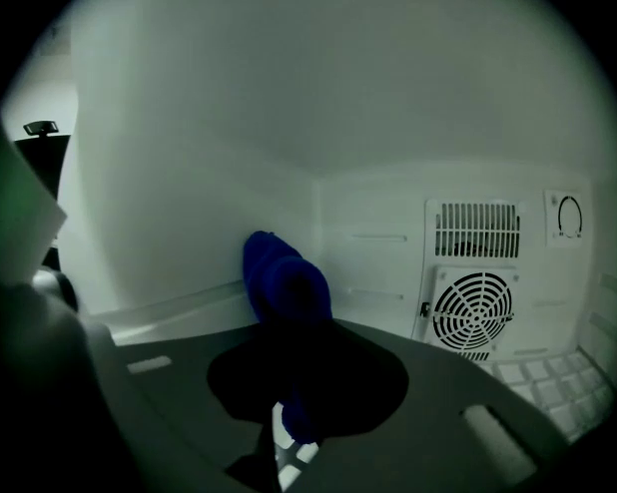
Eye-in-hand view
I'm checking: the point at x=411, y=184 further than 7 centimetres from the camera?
yep

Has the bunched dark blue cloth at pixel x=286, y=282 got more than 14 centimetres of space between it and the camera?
nope

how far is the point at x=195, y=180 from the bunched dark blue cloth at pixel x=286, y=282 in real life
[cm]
8.0 centimetres

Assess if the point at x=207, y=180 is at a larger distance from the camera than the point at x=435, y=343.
nope

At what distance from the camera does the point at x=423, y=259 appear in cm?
11.8 centimetres

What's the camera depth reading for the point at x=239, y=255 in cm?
10.2 centimetres

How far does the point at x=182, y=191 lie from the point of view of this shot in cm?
6.8 centimetres

